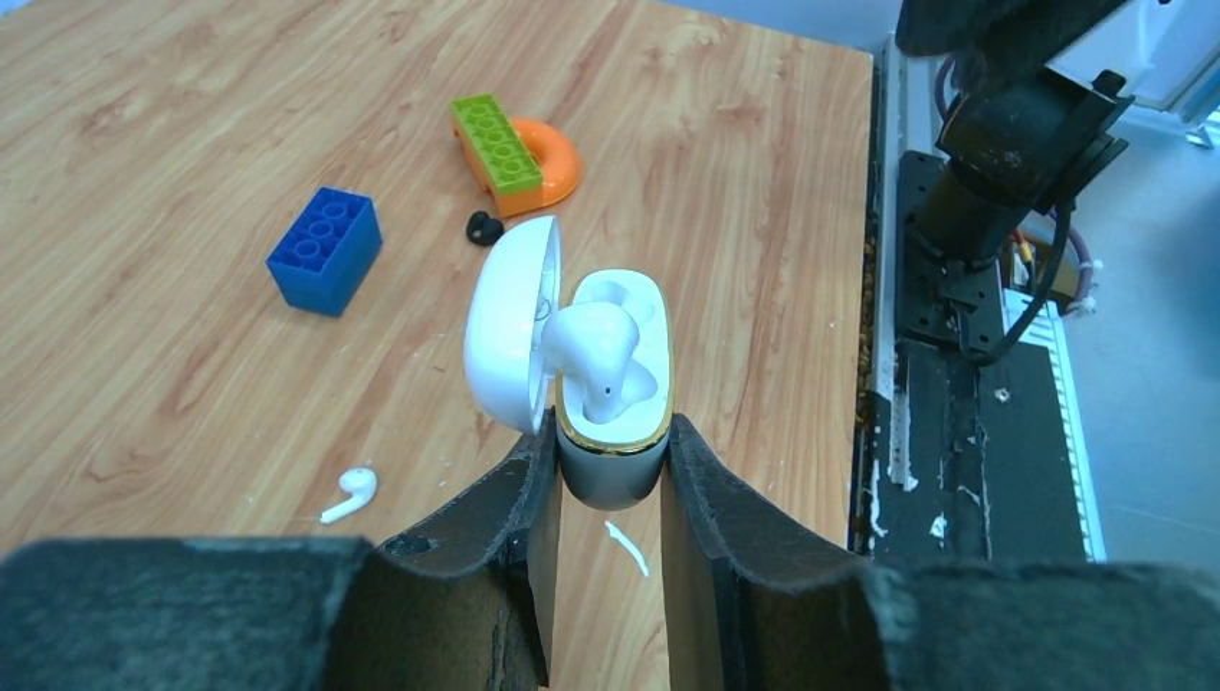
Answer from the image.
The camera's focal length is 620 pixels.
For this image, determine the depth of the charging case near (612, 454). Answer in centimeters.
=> 11.0 cm
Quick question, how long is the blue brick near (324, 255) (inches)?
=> 3.0 in
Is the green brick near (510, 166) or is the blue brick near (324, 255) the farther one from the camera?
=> the green brick
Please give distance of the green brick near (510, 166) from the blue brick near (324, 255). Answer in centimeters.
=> 13.4 cm
